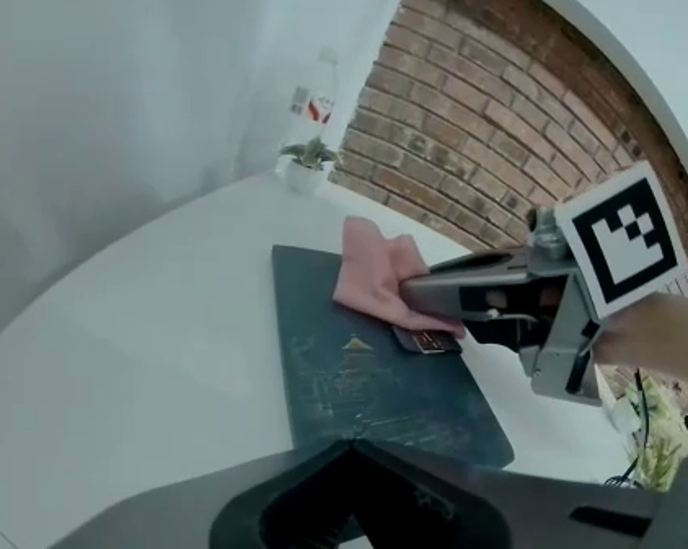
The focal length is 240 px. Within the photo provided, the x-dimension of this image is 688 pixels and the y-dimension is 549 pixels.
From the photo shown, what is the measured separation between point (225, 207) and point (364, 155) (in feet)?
1.644

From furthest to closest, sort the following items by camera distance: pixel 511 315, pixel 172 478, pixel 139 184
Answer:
1. pixel 139 184
2. pixel 511 315
3. pixel 172 478

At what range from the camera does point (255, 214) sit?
0.281m

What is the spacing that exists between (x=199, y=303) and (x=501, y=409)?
0.261m

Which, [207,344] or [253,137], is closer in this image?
[207,344]

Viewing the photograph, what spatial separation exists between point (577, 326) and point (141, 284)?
281 mm

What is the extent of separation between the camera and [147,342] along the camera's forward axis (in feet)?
0.379

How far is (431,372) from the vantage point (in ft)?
0.509

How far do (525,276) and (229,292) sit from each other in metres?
0.199

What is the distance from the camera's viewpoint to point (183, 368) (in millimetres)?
113

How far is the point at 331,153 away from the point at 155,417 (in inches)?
15.07

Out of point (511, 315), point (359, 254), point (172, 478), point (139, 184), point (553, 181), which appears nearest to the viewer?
point (172, 478)

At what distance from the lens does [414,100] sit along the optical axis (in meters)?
0.573

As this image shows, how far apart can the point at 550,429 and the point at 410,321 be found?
20.3 centimetres

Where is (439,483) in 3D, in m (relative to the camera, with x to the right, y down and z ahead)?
(0.029, 0.062, 0.055)

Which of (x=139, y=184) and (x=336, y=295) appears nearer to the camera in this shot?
(x=336, y=295)

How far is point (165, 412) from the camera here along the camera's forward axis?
9.1cm

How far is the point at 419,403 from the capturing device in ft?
0.432

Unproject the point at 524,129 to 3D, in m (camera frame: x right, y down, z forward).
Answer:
(0.473, -0.414, 0.546)

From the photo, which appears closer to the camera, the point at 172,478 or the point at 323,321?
the point at 172,478

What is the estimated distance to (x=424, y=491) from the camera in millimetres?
52

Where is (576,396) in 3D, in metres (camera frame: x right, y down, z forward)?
(0.169, 0.080, 0.121)

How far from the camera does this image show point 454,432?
0.397 ft
